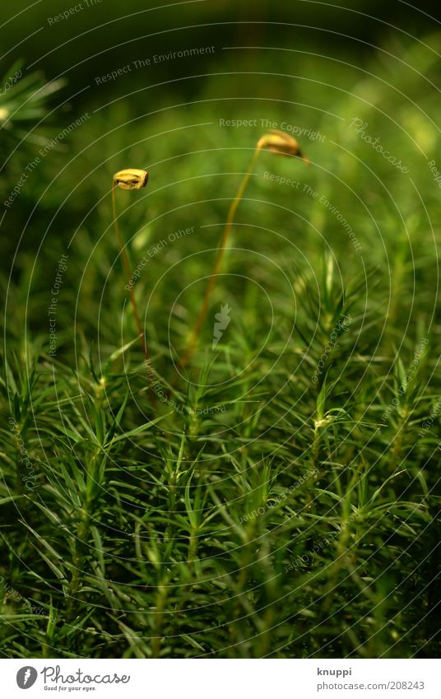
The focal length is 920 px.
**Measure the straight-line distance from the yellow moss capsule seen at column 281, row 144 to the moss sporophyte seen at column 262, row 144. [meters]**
0.002

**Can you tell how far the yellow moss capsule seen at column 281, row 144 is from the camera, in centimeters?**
10.7

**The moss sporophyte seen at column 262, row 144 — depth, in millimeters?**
107

